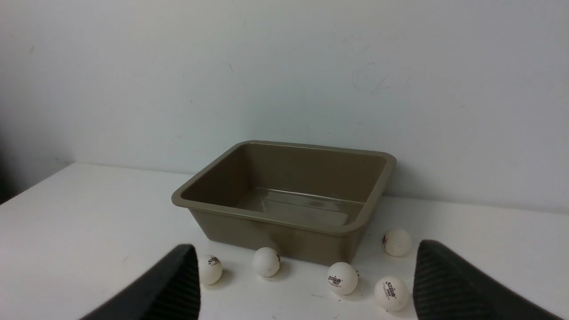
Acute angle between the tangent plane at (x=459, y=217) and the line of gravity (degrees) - 90 degrees
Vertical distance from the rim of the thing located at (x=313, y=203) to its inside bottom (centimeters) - 9.1 cm
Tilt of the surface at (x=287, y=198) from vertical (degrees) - 88 degrees
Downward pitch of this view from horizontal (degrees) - 27 degrees
